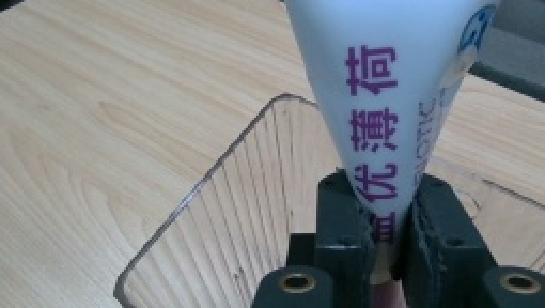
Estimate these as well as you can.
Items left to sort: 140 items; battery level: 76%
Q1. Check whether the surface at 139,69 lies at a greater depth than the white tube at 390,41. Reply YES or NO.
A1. YES

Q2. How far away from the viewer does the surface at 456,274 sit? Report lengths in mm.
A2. I'd say 71 mm.

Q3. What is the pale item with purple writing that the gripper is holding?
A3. It is a squeezable tube that looks like toothpaste.

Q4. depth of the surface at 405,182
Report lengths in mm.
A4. About 81 mm.

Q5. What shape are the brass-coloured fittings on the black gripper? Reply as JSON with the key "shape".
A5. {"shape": "round"}

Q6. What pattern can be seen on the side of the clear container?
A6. It has a row of parallel ridges or lines running along it.

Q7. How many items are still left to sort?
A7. 140 items

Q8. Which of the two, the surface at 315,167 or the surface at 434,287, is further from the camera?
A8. Farther: the surface at 315,167

